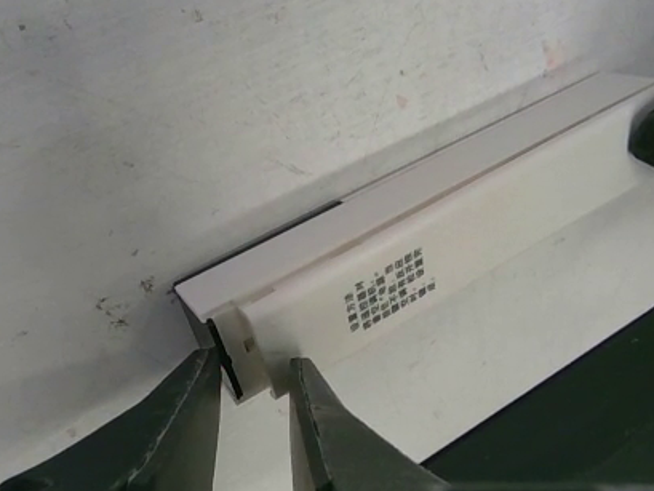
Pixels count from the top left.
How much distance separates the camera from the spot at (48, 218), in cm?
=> 13.6cm
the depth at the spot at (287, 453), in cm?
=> 19.7cm
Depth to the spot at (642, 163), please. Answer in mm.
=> 192mm
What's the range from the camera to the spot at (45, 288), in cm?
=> 14.1cm
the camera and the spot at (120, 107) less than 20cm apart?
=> yes
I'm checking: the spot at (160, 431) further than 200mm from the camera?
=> no
